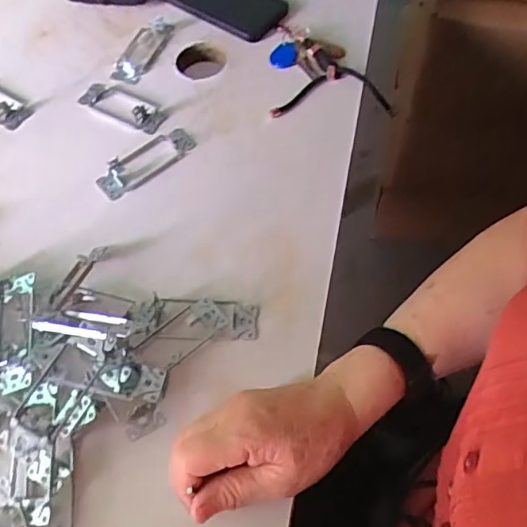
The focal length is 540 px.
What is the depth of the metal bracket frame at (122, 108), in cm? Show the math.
Edge pixels: (87, 89), (161, 124)
Actual span ≈ 9.1 cm
Apparent span = √((161 - 87)² + (124 - 89)²) = 82 px
Distance from the camera = focal length · actual span / apparent span = 540 · 9.1 / 82 = 59.9 cm
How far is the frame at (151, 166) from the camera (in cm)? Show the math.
Edge pixels: (99, 188), (192, 136)
Actual span ≈ 11.0 cm
Apparent span = √((192 - 99)² + (188 - 136)²) = 107 px
Distance from the camera = focal length · actual span / apparent span = 540 · 11.0 / 107 = 55.5 cm
